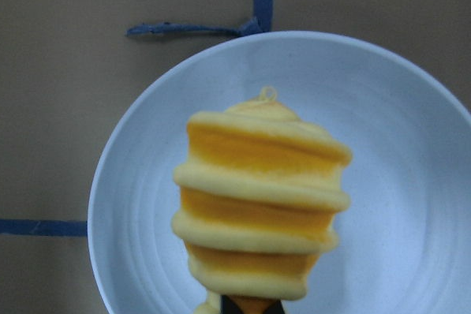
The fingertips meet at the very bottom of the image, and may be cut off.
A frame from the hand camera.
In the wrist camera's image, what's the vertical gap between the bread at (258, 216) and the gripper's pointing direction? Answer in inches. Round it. 2 inches up
